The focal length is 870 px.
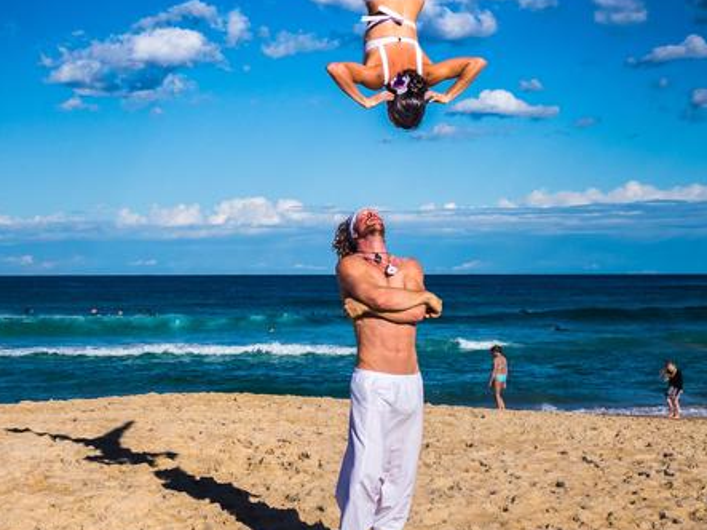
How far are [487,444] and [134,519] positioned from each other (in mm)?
5105

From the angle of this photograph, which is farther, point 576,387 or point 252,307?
point 252,307

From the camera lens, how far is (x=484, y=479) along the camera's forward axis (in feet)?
31.0

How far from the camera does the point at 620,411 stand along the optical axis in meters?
20.3

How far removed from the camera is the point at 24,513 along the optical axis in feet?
26.7

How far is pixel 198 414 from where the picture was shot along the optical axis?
14235mm

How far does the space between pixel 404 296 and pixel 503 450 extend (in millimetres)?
5824

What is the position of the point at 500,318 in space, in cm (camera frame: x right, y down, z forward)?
(914, 332, 5374)

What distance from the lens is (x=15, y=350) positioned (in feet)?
115

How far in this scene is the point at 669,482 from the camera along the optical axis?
9.07 meters

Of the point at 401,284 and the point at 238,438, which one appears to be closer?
the point at 401,284

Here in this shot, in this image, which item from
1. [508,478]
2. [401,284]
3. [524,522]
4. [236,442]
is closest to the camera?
[401,284]

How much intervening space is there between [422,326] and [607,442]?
37025 millimetres

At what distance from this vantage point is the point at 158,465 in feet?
33.6

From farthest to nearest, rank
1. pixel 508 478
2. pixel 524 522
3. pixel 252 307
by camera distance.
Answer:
pixel 252 307
pixel 508 478
pixel 524 522

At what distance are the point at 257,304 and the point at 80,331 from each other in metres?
28.1

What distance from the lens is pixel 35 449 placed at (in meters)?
10.7

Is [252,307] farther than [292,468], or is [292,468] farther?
[252,307]

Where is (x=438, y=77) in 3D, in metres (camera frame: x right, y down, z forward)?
(0.55, -1.22, 5.55)

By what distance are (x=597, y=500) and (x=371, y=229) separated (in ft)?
13.8

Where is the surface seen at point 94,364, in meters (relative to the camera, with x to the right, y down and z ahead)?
(-8.98, 3.45, 30.70)

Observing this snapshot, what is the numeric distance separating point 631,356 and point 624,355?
570 mm

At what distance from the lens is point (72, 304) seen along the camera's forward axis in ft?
248
